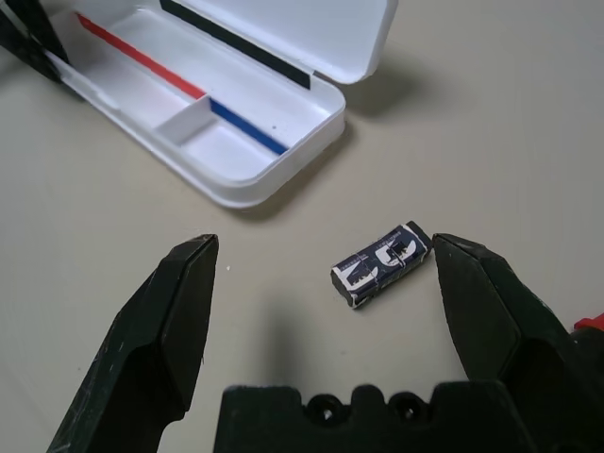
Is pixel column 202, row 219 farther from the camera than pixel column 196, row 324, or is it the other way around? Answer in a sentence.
When pixel column 202, row 219 and pixel column 196, row 324 are compared by camera distance, the farther is pixel column 202, row 219.

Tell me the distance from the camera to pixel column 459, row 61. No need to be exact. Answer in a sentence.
From where the picture was taken, pixel column 459, row 61 is about 224 mm away.

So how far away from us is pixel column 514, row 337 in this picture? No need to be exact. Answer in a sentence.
The z-distance from the camera to pixel column 514, row 337 is 76 mm.

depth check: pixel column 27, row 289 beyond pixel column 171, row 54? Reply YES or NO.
NO.

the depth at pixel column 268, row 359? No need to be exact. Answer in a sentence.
Measured from the camera, pixel column 268, row 359 is 147 mm away.

